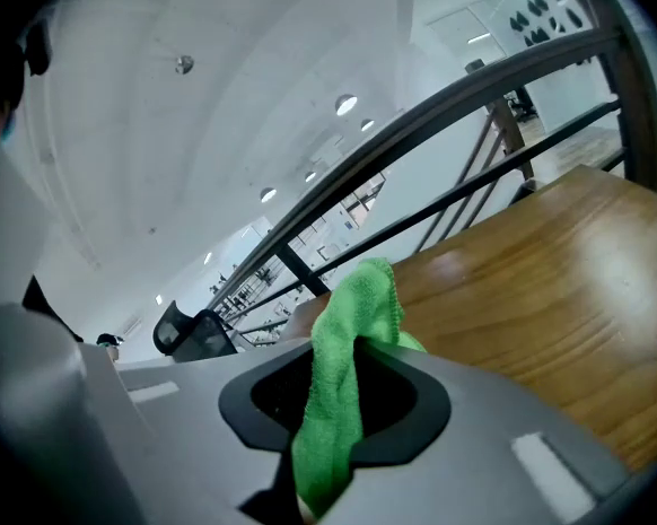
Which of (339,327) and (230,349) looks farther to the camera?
(230,349)

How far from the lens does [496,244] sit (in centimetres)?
23.0

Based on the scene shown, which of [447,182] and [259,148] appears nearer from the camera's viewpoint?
[447,182]

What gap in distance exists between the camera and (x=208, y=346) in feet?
2.342

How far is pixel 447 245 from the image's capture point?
1.097 ft

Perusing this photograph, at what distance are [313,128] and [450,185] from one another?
500.9cm

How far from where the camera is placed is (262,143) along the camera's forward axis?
395.5cm

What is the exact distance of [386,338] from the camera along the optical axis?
101mm

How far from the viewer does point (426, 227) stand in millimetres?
1723

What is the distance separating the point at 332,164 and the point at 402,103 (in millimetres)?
3249

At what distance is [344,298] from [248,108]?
4361 millimetres

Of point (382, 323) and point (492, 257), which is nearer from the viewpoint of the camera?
point (382, 323)

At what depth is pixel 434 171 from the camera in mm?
1426

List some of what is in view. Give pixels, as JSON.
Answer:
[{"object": "green cloth", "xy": [342, 379]}]

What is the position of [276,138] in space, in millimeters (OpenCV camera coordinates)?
(-1533, -3472, 4076)

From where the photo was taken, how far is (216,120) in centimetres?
235.2

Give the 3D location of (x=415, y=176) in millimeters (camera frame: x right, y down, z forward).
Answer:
(914, -906, 1540)

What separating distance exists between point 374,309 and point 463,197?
457mm
